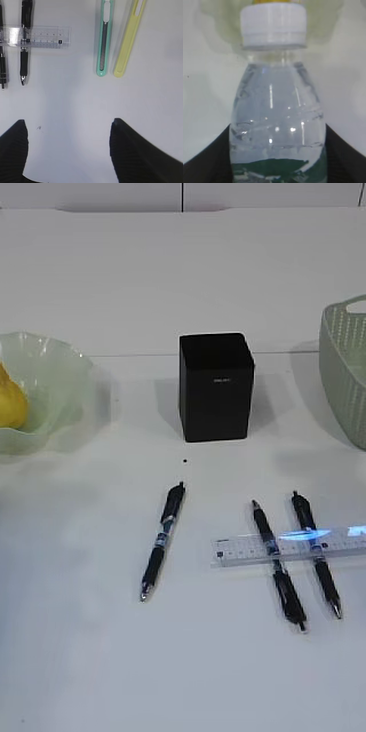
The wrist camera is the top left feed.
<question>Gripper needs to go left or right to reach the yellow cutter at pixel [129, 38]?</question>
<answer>The answer is right.</answer>
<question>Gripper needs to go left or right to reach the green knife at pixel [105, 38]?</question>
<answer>The answer is right.</answer>
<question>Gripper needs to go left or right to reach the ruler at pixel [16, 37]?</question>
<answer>The answer is left.</answer>
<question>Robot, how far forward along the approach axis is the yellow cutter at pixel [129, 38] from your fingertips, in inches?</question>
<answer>Close to 7.1 in.</answer>
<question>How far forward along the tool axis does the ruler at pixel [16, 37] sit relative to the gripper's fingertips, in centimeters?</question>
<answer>About 20.6 cm, forward only.</answer>
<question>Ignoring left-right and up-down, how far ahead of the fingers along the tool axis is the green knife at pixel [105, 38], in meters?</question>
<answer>Still 0.185 m.</answer>
